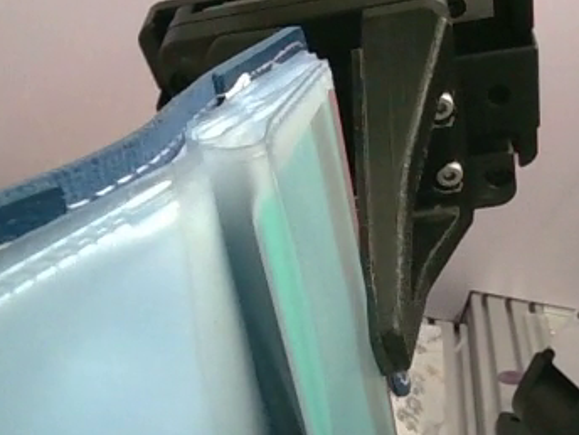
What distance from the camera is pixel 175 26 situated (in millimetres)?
187

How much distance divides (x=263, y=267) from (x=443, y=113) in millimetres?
104

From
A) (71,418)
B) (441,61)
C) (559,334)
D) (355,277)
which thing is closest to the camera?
(71,418)

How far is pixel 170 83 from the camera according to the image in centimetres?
18.9

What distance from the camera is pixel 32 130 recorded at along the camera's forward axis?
0.847 meters

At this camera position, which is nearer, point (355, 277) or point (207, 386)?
point (207, 386)

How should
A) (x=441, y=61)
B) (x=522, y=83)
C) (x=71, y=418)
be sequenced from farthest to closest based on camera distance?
1. (x=522, y=83)
2. (x=441, y=61)
3. (x=71, y=418)

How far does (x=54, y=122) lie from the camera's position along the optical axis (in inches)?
32.97

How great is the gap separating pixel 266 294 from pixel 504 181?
13.7 cm

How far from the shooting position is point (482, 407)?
0.686 meters

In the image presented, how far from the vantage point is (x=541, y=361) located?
519mm

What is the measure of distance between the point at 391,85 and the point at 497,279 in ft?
2.407

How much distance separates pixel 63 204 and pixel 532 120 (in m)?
0.156

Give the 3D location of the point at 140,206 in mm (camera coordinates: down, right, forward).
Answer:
(-1, -13, 69)

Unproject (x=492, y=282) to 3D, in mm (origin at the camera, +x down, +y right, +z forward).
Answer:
(78, 245, 850)

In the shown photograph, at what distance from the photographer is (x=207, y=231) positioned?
75 millimetres

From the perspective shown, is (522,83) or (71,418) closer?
(71,418)

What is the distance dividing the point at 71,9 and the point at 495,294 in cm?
55.8

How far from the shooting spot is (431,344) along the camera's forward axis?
30.16 inches

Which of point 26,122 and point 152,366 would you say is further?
point 26,122

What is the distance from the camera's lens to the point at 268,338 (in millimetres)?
81

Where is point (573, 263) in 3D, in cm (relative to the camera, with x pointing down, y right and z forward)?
(5.4, 33.5, 82.2)
